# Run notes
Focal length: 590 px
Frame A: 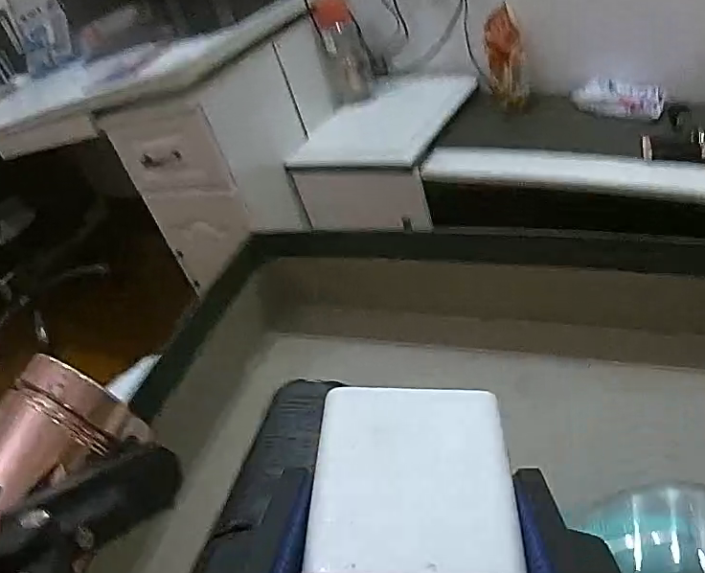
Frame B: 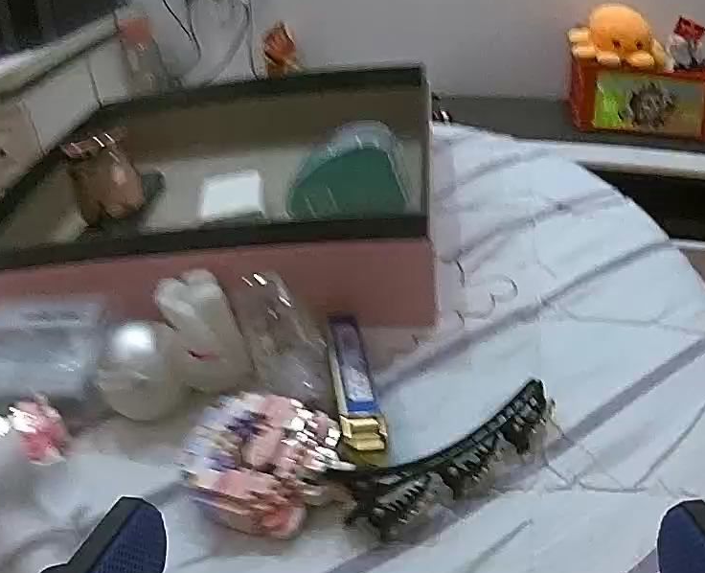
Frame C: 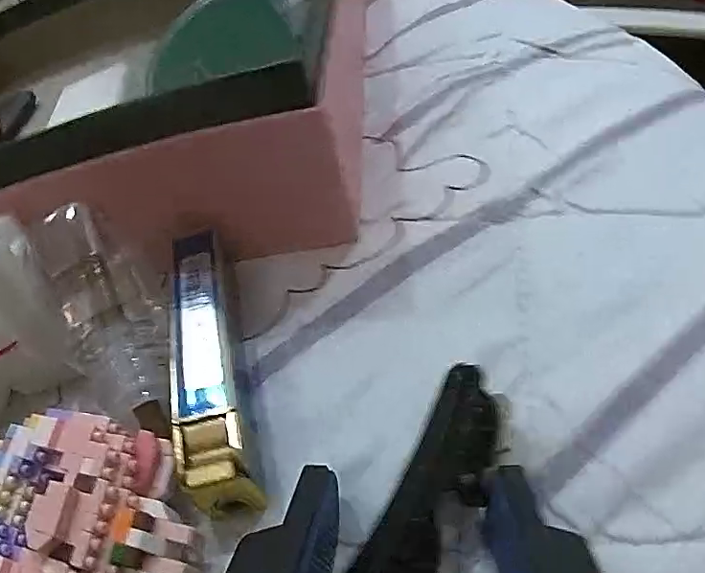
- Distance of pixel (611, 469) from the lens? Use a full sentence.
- Pixel (611, 469) is at a depth of 11.0 cm.
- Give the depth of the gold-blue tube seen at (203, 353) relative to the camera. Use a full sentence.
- The distance from the camera to the gold-blue tube seen at (203, 353) is 13.5 cm.
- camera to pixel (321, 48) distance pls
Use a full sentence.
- Measured from the camera, pixel (321, 48) is 15.7 cm away.
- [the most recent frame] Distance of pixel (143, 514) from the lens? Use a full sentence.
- The photo places pixel (143, 514) at a depth of 10.9 cm.
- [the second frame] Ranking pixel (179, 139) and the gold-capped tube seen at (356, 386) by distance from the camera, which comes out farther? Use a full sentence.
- For pixel (179, 139) versus the gold-capped tube seen at (356, 386), the deeper object is pixel (179, 139).
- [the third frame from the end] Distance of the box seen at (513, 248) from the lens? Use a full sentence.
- From where the picture was taken, the box seen at (513, 248) is about 27.1 cm away.
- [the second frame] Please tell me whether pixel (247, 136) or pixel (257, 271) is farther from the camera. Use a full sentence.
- Of the two, pixel (247, 136) and pixel (257, 271), the farther is pixel (247, 136).
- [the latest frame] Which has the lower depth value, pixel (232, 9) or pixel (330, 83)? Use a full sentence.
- Between pixel (232, 9) and pixel (330, 83), the one that comes first in depth is pixel (330, 83).
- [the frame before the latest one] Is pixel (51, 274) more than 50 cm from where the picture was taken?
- no
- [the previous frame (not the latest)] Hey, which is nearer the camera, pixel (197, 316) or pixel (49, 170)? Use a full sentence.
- Comparing how far pixel (197, 316) and pixel (49, 170) are from the camera, the nearer is pixel (197, 316).
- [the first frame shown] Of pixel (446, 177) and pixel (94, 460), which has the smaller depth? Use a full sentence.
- Weighing pixel (446, 177) against pixel (94, 460) for camera distance, the nearer is pixel (94, 460).
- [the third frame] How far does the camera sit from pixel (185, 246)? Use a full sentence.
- In camera coordinates, pixel (185, 246) has a depth of 16.2 cm.
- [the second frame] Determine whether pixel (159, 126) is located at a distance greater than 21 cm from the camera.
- yes
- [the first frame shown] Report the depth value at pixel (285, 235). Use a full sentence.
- The z-distance from the camera to pixel (285, 235) is 32.6 cm.
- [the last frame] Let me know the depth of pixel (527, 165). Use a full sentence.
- Pixel (527, 165) sits 18.1 cm from the camera.
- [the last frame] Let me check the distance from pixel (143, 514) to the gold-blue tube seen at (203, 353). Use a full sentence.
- A straight line from pixel (143, 514) to the gold-blue tube seen at (203, 353) would be 4.0 cm long.
